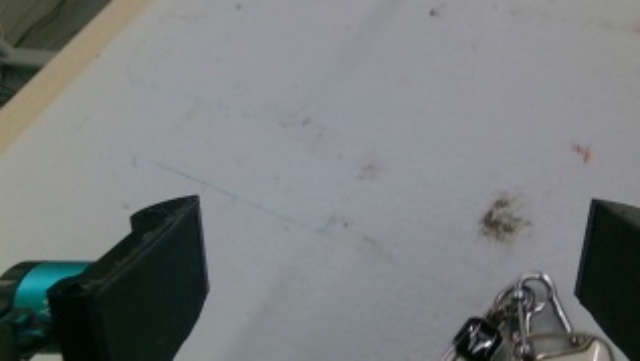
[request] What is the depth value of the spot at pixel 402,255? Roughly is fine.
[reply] 21 centimeters.
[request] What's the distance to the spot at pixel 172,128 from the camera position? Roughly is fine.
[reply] 30 centimeters.
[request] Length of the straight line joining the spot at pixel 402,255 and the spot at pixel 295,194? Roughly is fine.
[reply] 7 centimeters.
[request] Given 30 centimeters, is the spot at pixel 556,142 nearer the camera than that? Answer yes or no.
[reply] Yes.
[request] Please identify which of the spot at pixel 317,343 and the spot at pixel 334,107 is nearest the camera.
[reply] The spot at pixel 317,343.
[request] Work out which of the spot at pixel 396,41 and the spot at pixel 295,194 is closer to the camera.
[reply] The spot at pixel 295,194.
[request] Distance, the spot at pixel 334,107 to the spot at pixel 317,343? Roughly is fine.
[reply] 14 centimeters.
